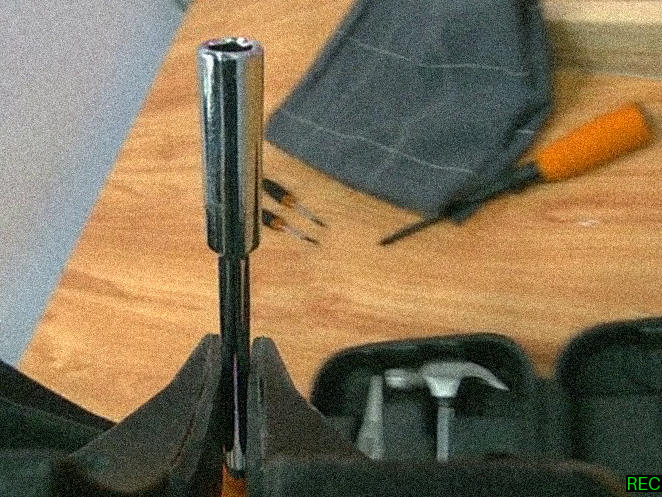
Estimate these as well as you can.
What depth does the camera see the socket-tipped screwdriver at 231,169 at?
0.096 m.
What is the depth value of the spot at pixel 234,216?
0.102 m.
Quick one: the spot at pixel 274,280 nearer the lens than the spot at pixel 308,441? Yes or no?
No.
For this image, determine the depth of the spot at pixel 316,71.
0.567 m.
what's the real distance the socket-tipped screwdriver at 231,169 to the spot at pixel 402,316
0.341 m.
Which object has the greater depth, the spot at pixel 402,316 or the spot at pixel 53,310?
The spot at pixel 53,310.
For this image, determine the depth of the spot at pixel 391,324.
0.427 m.
